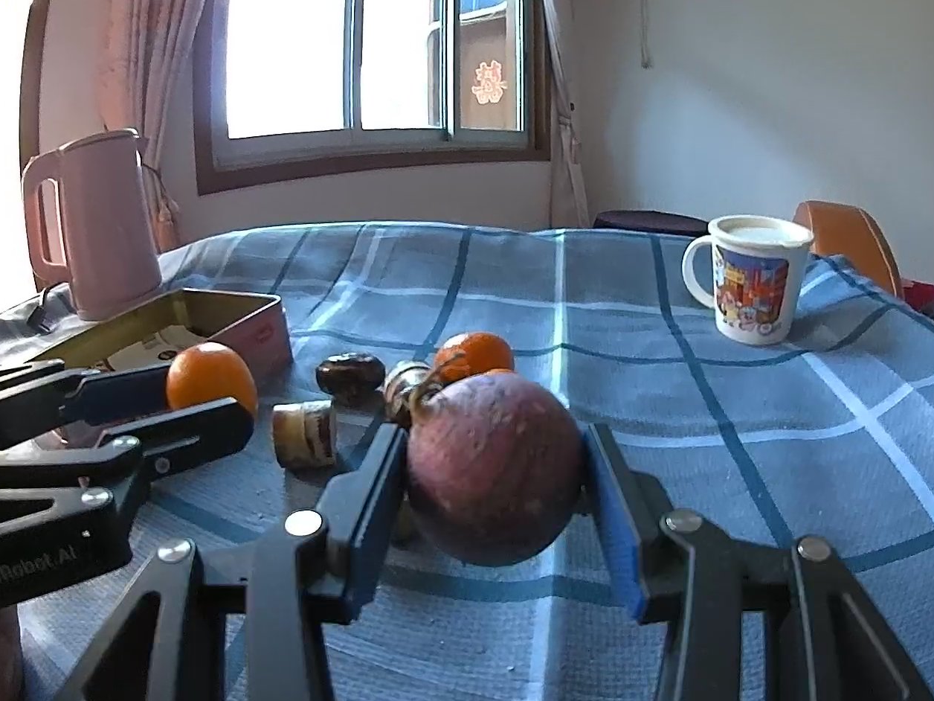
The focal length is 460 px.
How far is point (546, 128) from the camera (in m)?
2.383
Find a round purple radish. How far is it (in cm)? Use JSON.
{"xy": [494, 455], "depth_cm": 9.5}
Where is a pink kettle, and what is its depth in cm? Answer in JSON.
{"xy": [105, 241], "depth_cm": 40.2}
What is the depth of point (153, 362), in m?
0.309
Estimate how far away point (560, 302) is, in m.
0.435
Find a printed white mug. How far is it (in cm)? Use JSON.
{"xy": [758, 254], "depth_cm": 31.5}
